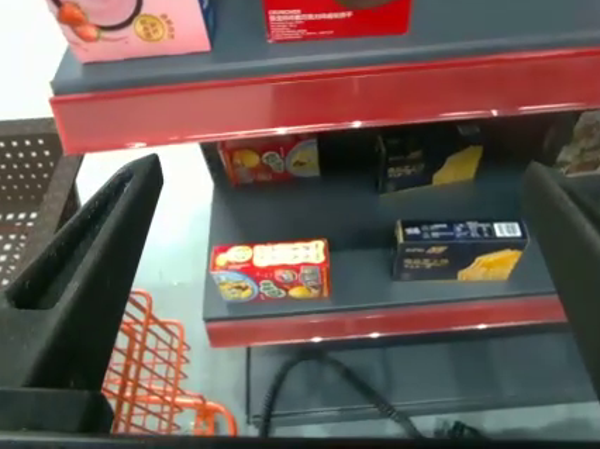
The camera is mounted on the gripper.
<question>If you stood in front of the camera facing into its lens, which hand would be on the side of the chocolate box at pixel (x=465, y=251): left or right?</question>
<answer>left</answer>
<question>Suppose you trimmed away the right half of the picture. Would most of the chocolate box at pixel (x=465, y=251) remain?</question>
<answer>no</answer>
